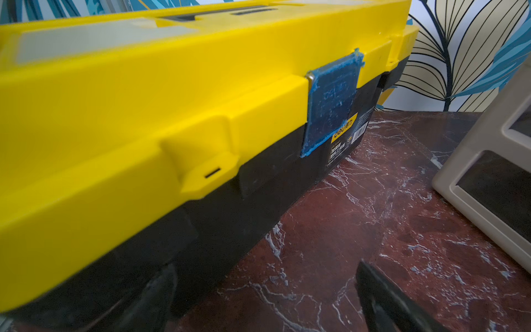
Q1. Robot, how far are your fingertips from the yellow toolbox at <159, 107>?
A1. Approx. 8cm.

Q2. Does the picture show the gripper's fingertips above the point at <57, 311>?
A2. Yes.

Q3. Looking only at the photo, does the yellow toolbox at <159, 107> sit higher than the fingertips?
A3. Yes.

